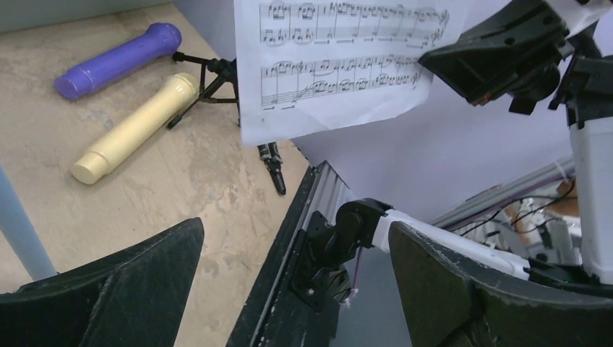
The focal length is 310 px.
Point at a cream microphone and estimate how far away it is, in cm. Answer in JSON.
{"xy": [107, 153], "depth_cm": 31.7}
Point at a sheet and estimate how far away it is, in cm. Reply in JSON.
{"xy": [332, 75], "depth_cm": 26.0}
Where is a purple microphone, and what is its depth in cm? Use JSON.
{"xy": [98, 71], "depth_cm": 35.9}
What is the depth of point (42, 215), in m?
0.272
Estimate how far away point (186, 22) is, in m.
0.630
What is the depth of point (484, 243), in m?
0.763
